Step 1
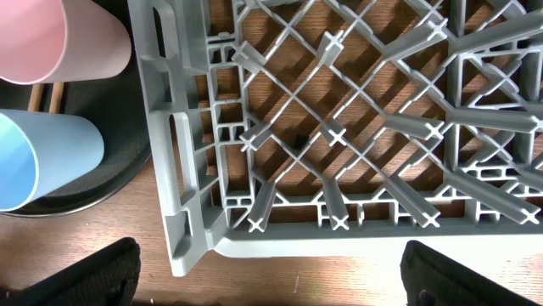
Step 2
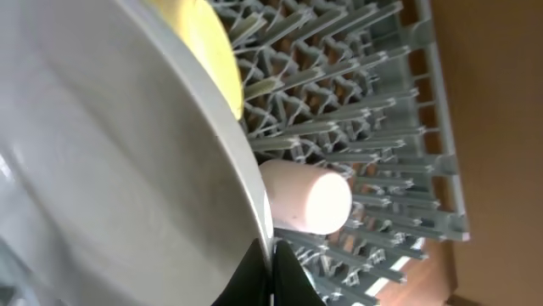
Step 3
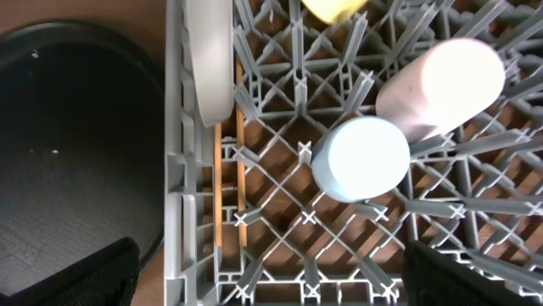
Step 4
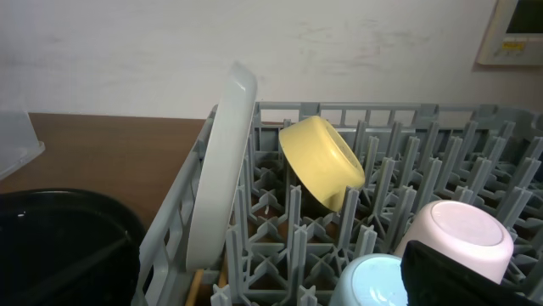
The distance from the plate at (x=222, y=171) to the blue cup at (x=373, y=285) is 106 mm.
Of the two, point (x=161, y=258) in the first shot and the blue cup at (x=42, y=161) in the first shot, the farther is point (x=161, y=258) in the first shot.
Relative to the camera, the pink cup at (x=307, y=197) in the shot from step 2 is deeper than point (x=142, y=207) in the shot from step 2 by 115 mm.
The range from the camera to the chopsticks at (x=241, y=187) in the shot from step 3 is 294 mm.
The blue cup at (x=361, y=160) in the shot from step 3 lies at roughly 192 mm from the camera.
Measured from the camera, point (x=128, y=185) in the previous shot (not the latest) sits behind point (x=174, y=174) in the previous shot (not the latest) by 101 mm.
